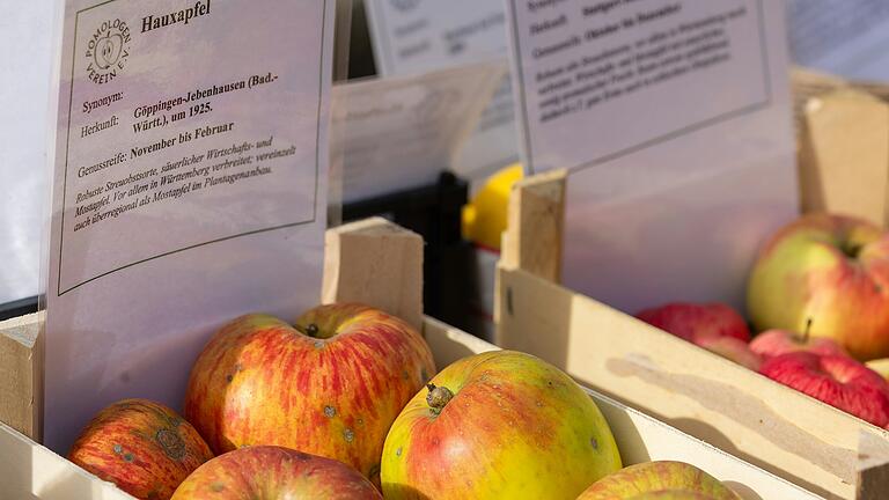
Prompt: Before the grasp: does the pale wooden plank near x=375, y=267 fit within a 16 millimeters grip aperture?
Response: No

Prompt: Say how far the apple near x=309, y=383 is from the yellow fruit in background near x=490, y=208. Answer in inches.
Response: 12 inches

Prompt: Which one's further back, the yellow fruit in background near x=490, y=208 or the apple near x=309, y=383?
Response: The yellow fruit in background

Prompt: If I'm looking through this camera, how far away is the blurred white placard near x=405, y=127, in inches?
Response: 32 inches

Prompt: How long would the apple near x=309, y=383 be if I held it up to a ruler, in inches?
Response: 3 inches

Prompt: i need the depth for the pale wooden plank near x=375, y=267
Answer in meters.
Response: 0.69 meters

